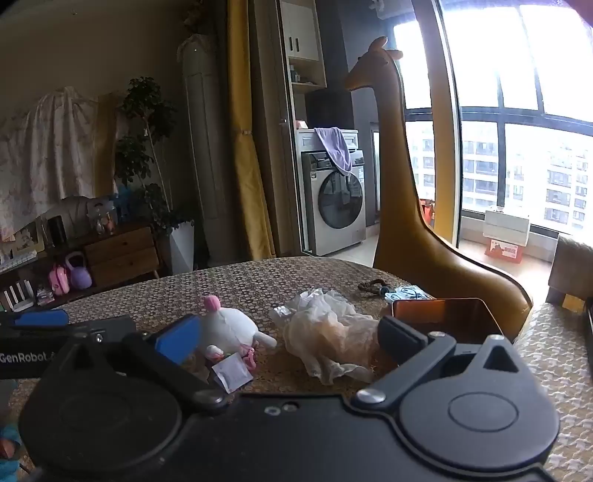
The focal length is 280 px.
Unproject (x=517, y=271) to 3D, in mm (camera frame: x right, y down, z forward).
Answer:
(1656, 142, 1515)

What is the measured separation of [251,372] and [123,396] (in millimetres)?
380

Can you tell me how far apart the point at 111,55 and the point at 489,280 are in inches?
100.05

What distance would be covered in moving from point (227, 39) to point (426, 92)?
1888 millimetres

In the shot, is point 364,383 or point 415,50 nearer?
point 364,383

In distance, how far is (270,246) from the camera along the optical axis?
188.9 centimetres

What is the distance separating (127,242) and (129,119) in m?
0.862

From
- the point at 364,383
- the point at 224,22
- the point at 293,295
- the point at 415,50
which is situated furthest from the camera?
the point at 415,50

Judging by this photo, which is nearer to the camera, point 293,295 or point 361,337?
point 361,337

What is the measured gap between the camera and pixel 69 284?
4.668 feet

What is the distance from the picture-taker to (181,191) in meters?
1.855

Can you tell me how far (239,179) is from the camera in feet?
5.550

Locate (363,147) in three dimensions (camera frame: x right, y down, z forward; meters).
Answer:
(0.628, -0.918, 2.236)

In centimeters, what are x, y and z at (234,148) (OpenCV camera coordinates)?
(-36.6, -66.6, 165.1)

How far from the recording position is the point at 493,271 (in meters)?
0.667

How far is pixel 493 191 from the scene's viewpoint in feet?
6.262

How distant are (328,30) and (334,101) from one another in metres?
0.738

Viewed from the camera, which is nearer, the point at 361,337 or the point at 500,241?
the point at 361,337

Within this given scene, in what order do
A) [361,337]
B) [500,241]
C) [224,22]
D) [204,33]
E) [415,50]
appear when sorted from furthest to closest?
[415,50] > [500,241] > [204,33] > [224,22] > [361,337]

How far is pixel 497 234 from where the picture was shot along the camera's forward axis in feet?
5.685

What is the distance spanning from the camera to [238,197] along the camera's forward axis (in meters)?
1.750

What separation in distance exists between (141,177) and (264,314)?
163.8 centimetres

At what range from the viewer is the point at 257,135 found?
1689mm
